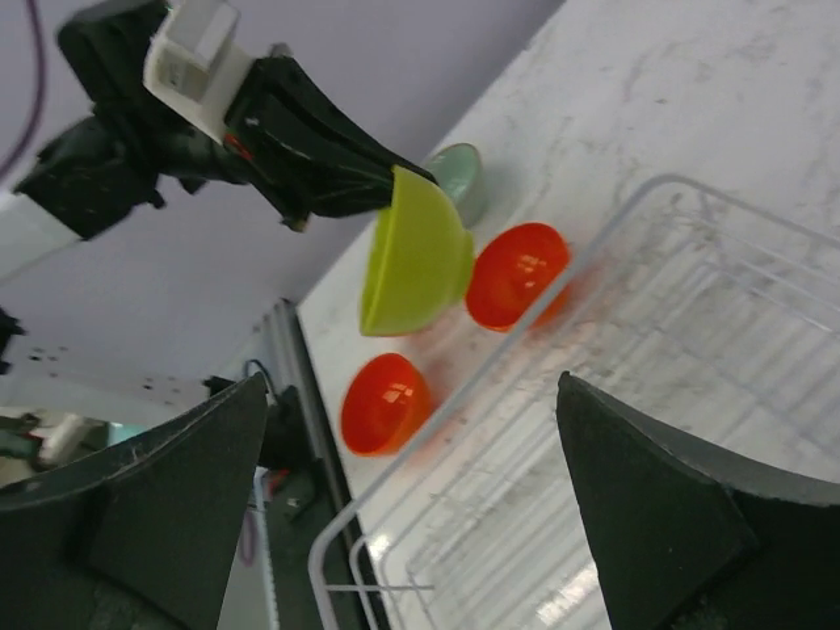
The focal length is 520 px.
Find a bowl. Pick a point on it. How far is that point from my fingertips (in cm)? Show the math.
Where the fingertips would meet: pixel (411, 387), depth ≈ 14.9 cm
Bowl: pixel (529, 255), depth ≈ 51.0 cm
Forward = object depth − fingertip depth = 51.0 − 14.9 = 36.1 cm
Right of the fingertips ≈ 11.3 cm
Down from the fingertips ≈ -8.1 cm
Distance = √(forward² + right² + down²) = √(36.1² + 11.3² + (-8.1)²) = 38.7 cm
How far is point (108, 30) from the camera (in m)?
0.298
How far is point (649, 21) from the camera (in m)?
0.589
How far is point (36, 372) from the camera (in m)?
0.484
